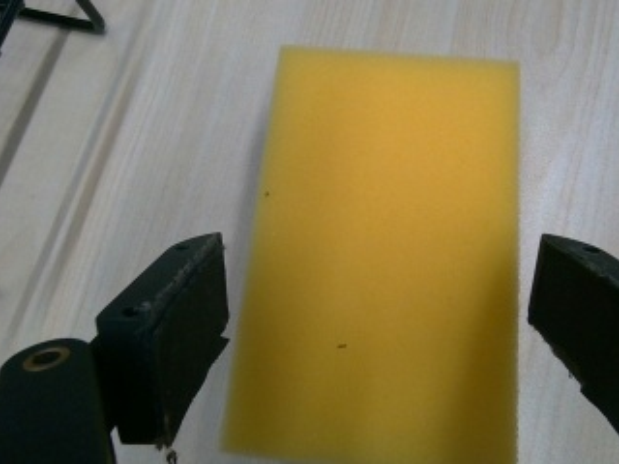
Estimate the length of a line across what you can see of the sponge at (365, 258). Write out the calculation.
Actual size ≈ 6.8 cm
Endpoints: (251, 250), (515, 269)
Size in the image = √((515 − 251)² + (269 − 250)²) = 265 px
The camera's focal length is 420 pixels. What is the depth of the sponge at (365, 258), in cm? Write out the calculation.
Depth = focal length × actual size ÷ size in the image = 420 × 6.8 ÷ 265 = 10.8 cm
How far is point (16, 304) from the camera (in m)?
0.141
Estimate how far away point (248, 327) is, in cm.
10.4
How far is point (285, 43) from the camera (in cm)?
16.2
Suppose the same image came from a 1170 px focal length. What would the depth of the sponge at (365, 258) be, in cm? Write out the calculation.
Depth = focal length × actual size ÷ size in the image = 1170 × 6.8 ÷ 265 = 30.0 cm
